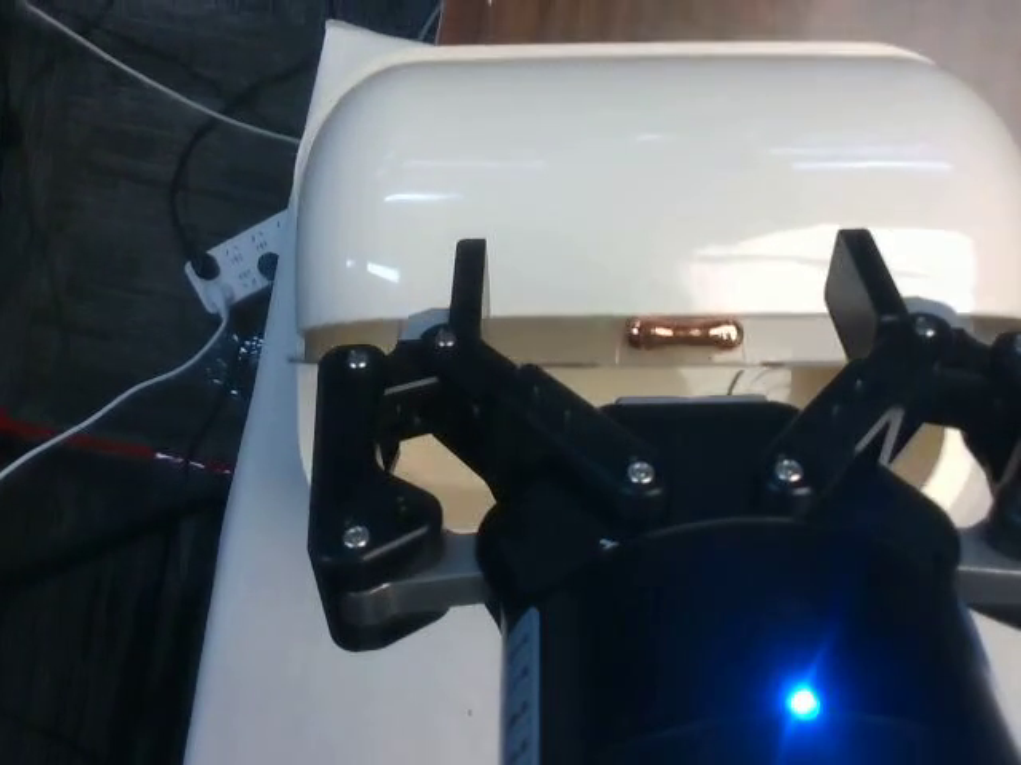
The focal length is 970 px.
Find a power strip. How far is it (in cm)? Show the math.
Pixel: (241, 271)
Opposite edges: (232, 237), (260, 291)
Size in the image = √((260 - 232)² + (291 - 237)²) = 61 px
True size ≈ 8.9 cm
Depth = focal length · true size / size in the image = 970 · 8.9 / 61 = 141.5 cm
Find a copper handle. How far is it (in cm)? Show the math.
Pixel: (681, 335)
Opposite edges: (624, 333), (742, 333)
Size in the image = 742 - 624 = 118 px
True size ≈ 4.4 cm
Depth = focal length · true size / size in the image = 970 · 4.4 / 118 = 36.2 cm
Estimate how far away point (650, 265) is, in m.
0.371
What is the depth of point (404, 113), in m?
0.396
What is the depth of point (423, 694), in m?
0.642
